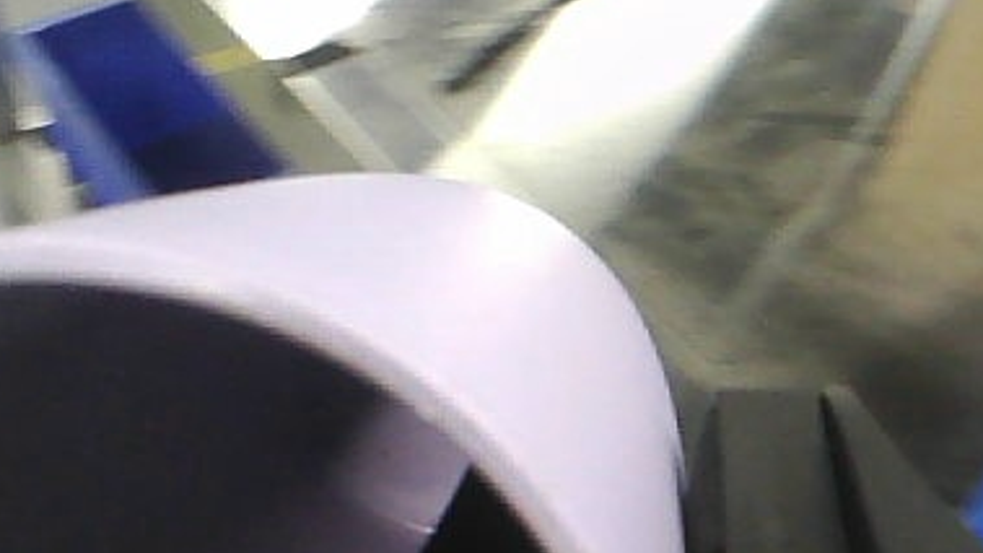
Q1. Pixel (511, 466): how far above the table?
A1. about 11.9 inches

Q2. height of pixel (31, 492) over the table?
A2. about 10.2 inches

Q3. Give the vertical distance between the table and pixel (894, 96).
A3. about 0.0 inches

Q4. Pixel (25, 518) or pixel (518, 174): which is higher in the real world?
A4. pixel (25, 518)

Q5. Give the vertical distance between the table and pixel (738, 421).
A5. about 11.0 inches

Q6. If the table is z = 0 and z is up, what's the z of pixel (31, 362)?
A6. about 10.6 inches

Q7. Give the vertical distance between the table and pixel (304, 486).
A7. about 9.3 inches

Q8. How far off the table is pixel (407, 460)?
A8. about 9.4 inches

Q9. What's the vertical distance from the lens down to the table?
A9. about 14.5 inches

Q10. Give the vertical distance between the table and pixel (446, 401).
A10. about 12.0 inches

